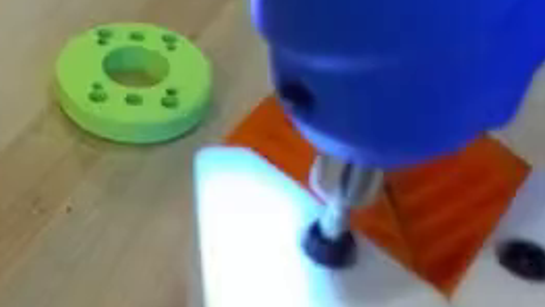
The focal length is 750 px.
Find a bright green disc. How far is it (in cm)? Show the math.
Location: (133, 69)
Edge pixels: (56, 82), (210, 82)
Size in pixels = 210 - 56 = 154 px
Physical size: about 8.4 cm
Distance from the camera = focal length * physical size / size in pixels = 750 * 8.4 / 154 = 40.9 cm
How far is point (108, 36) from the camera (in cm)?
44.5
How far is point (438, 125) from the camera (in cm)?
12.9
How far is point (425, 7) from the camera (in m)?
0.093
